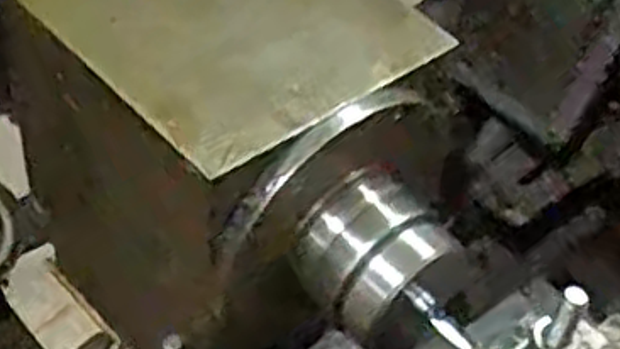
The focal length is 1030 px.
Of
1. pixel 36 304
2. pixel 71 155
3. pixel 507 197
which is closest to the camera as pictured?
pixel 71 155

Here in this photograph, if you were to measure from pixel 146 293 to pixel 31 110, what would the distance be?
0.157 meters

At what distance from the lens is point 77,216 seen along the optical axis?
27.56 inches

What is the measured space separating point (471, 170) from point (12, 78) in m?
0.341

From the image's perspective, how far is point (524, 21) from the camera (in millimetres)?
836

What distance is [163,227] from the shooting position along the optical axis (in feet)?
2.302

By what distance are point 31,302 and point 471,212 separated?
101.4cm

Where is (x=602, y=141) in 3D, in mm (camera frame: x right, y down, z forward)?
(215, -24, 771)

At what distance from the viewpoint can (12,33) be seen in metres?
0.615

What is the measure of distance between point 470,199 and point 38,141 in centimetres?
32.1

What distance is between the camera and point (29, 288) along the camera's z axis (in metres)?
1.605

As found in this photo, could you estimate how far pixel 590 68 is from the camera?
66.9 cm

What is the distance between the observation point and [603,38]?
0.659 metres

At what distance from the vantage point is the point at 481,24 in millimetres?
835

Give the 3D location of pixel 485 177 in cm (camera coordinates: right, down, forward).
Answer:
(13.1, 0.2, 77.9)

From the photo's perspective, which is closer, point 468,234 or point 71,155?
point 71,155

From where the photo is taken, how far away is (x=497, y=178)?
0.777 meters

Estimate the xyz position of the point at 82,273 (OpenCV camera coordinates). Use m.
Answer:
(-0.160, 0.069, 0.714)

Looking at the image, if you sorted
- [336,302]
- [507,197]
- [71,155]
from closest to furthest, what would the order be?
[336,302] → [71,155] → [507,197]

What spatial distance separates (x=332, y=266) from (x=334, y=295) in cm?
1.3

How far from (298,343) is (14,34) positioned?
0.251 m

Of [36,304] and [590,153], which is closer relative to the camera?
[590,153]
